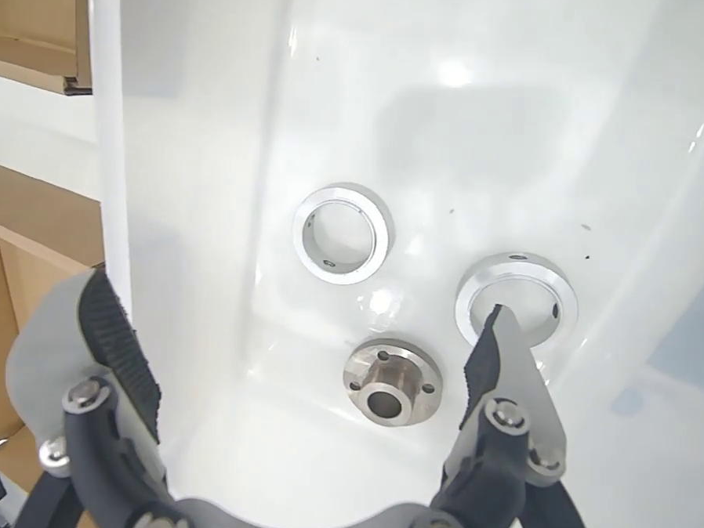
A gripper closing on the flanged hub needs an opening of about 55 millimeters.
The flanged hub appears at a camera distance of 192 millimeters.
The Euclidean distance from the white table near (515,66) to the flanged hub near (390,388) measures 151 millimeters.
